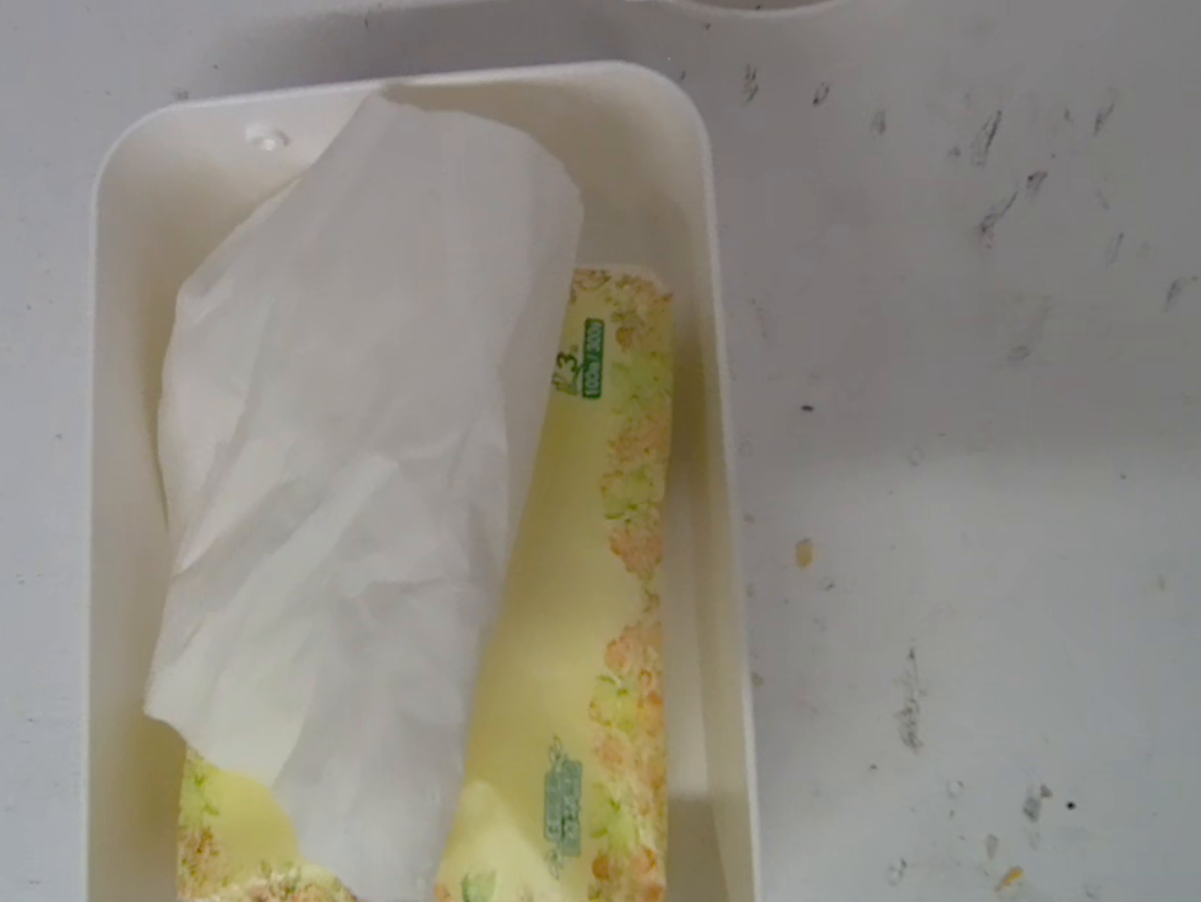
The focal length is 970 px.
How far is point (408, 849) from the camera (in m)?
0.160
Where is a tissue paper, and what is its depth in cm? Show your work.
Position in the image: (358, 372)
Edge pixels: (272, 790), (413, 108)
Size in the image = √((413 - 272)² + (790 - 108)²) = 696 px
Real size ≈ 12.2 cm
Distance = focal length · real size / size in the image = 970 · 12.2 / 696 = 17.0 cm
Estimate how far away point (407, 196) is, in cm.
18.3
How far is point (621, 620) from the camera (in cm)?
18.7
